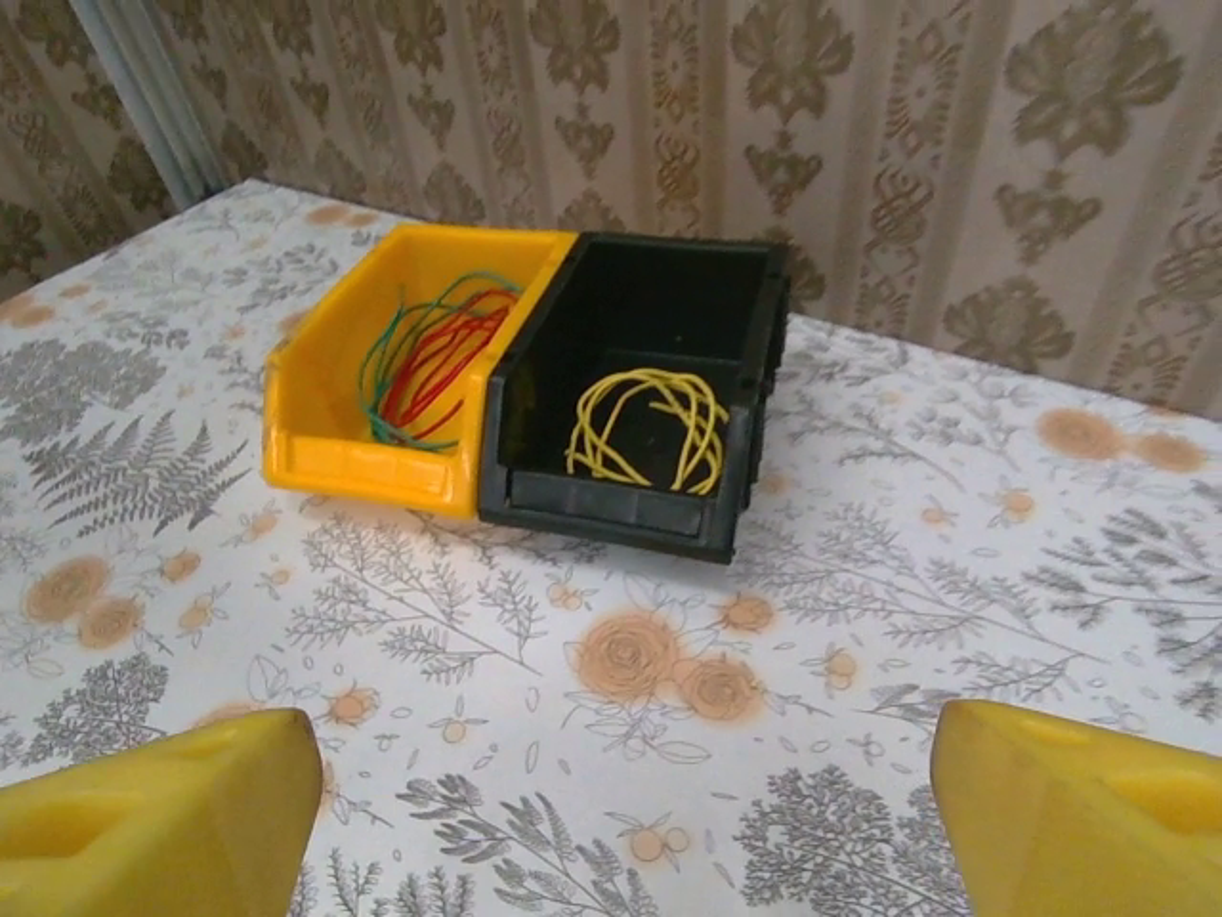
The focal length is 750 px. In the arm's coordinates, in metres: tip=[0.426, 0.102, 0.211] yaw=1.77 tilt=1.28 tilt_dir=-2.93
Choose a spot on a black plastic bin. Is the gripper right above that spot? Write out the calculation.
Black plastic bin: pixel (634, 300)
Where the gripper would land: below the picture
Error right in the picture ≈ 0.003 m
Error up in the picture ≈ 0.350 m
Picture right, in the arm's axes = (cos(yaw), sin(yaw)) = (cos(1.77), sin(1.77)) = (-0.198, 0.980)
Picture up, in the arm's axes = (-sin(yaw), cos(yaw)) = (-0.980, -0.198)
Move = error right × picture right + error up × picture up = 0.003 × (-0.198, 0.980) + 0.350 × (-0.980, -0.198) = (-0.344, -0.066) m
New position = tip + move = (0.426, 0.102) + (-0.344, -0.066) = (0.082, 0.036) m
Distance to move = √((-0.344)² + (-0.066)²) = 0.350 m
Lined up (within 0.02 m)? 0.350 ≥ 0.02, so no
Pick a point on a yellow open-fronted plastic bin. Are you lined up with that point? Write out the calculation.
Yellow open-fronted plastic bin: pixel (319, 447)
Where the gripper would land: below the picture
Error right in the picture ≈ -0.159 m
Error up in the picture ≈ 0.238 m
Picture right, in the arm's axes = (cos(yaw), sin(yaw)) = (cos(1.77), sin(1.77)) = (-0.198, 0.980)
Picture up, in the arm's axes = (-sin(yaw), cos(yaw)) = (-0.980, -0.198)
Move = error right × picture right + error up × picture up = -0.159 × (-0.198, 0.980) + 0.238 × (-0.980, -0.198) = (-0.202, -0.203) m
New position = tip + move = (0.426, 0.102) + (-0.202, -0.203) = (0.224, -0.101) m
Distance to move = √((-0.202)² + (-0.203)²) = 0.286 m
Lined up (within 0.02 m)? 0.286 ≥ 0.02, so no
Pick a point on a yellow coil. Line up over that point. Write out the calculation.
Yellow coil: pixel (690, 400)
Where the gripper would land: below the picture
Error right in the picture ≈ 0.031 m
Error up in the picture ≈ 0.290 m
Picture right, in the arm's axes = (cos(yaw), sin(yaw)) = (cos(1.77), sin(1.77)) = (-0.198, 0.980)
Picture up, in the arm's axes = (-sin(yaw), cos(yaw)) = (-0.980, -0.198)
Move = error right × picture right + error up × picture up = 0.031 × (-0.198, 0.980) + 0.290 × (-0.980, -0.198) = (-0.290, -0.027) m
New position = tip + move = (0.426, 0.102) + (-0.290, -0.027) = (0.136, 0.075) m
Distance to move = √((-0.290)² + (-0.027)²) = 0.291 m
Lined up to begin with (within 0.02 m)? 0.291 ≥ 0.02, so no
